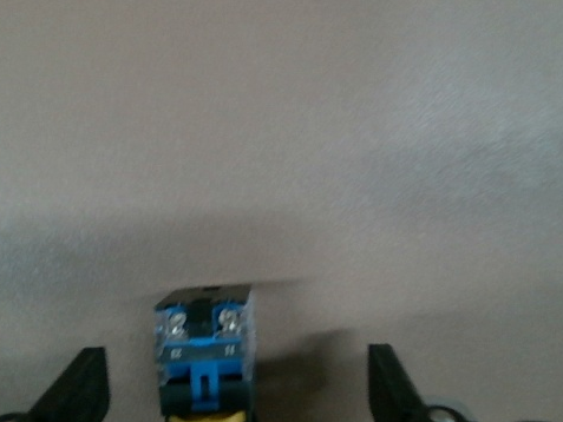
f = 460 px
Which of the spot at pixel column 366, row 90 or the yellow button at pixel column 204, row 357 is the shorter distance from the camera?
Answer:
The yellow button at pixel column 204, row 357 is closer to the camera.
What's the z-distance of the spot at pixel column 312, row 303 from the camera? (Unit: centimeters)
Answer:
17.6 centimeters or so.
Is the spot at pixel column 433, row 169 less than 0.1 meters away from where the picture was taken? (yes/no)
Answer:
no
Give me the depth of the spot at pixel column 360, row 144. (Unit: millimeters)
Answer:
Depth: 176 millimeters.
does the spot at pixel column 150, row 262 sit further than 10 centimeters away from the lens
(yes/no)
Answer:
yes
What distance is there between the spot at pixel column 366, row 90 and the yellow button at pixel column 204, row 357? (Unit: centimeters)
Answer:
The distance is about 11.4 centimeters.
